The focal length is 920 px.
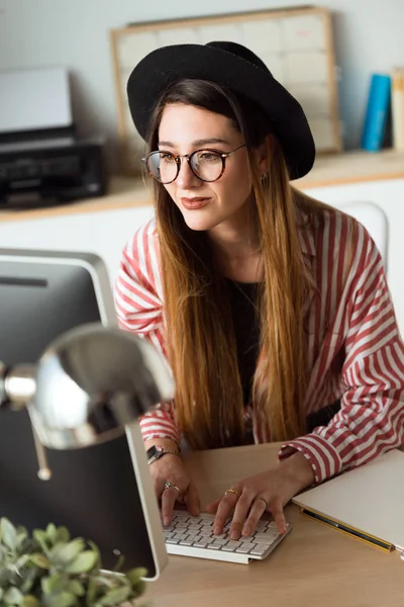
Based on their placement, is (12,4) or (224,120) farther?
(12,4)

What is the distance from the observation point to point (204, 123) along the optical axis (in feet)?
4.84

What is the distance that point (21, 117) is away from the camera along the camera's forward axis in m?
3.17

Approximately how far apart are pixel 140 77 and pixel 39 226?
1.48m

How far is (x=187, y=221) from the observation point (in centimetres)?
148

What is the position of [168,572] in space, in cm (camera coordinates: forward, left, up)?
(110, 4, -32)

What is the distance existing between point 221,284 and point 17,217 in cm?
150

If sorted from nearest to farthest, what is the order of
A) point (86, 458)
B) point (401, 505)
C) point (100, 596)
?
point (100, 596) < point (86, 458) < point (401, 505)

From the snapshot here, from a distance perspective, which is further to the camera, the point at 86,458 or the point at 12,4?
the point at 12,4

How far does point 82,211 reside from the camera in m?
2.97

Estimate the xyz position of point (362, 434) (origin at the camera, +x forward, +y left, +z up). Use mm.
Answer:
(1396, -243, -199)

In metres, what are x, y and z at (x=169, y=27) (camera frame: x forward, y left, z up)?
(3.26, 0.12, 0.98)

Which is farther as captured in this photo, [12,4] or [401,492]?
[12,4]

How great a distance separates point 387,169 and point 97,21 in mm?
1170

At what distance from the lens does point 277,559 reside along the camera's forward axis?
1.10 metres

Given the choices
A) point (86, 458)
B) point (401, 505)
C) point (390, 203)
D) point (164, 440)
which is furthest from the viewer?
point (390, 203)

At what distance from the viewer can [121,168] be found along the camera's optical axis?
11.1 feet

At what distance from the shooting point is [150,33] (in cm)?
326

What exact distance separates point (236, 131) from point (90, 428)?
0.98 m

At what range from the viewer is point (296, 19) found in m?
3.27

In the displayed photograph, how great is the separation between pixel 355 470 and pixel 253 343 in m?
0.41

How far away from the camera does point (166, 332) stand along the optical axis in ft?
5.25

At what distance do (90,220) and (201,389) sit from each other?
1.53 meters
